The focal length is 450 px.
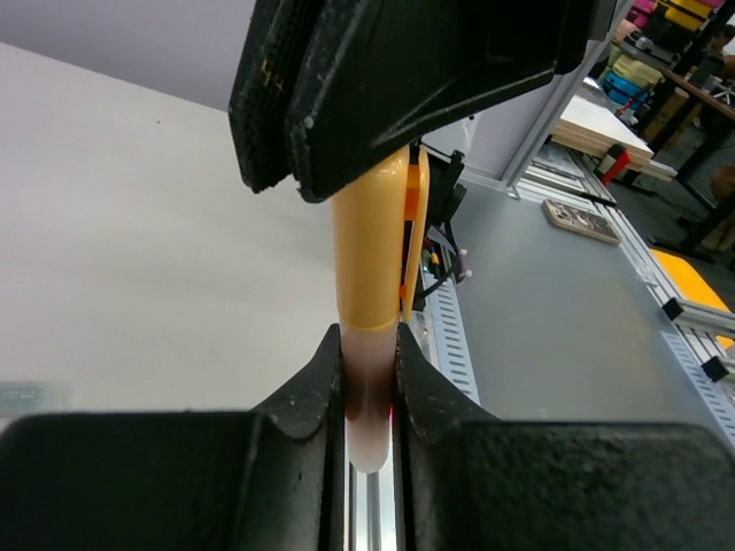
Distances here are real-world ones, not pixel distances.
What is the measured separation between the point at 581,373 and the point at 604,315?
14.8 cm

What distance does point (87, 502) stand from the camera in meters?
0.031

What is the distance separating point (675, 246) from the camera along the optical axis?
3226mm

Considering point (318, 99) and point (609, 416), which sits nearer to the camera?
point (318, 99)

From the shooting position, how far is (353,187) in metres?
0.079

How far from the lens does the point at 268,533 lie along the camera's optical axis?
0.156ft

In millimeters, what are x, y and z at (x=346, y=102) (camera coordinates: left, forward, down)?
(4, 64, -25)

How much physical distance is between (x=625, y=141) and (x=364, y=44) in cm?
118.0

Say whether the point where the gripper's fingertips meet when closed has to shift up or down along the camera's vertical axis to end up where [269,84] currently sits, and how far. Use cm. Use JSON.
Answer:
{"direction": "up", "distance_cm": 4.7}

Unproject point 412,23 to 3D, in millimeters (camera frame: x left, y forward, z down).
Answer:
(-6, 71, -40)

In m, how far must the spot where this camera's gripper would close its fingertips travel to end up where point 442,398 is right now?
0.061

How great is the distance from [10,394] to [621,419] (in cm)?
55.8

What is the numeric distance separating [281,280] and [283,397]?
0.386 metres

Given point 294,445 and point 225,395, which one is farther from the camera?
point 225,395

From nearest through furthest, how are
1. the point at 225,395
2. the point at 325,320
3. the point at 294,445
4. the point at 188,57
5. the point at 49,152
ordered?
the point at 294,445 < the point at 225,395 < the point at 325,320 < the point at 49,152 < the point at 188,57

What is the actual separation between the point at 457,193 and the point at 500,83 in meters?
0.378

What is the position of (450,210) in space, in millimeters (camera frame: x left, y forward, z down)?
(-80, 472, -70)

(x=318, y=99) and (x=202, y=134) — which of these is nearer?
(x=318, y=99)

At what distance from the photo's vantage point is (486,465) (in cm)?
3.6

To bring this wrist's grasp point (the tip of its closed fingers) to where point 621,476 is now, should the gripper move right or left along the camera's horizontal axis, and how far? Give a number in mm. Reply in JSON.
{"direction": "right", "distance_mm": 19}

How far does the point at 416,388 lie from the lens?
0.096 metres

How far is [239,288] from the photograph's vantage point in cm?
44.0

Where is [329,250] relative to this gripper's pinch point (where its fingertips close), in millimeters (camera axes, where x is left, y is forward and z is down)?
(51, 380, -50)

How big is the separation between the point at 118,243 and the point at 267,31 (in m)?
0.428

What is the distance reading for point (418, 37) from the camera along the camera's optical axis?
74 millimetres

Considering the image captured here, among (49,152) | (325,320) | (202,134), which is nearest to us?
(325,320)

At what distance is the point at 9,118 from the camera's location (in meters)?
0.499
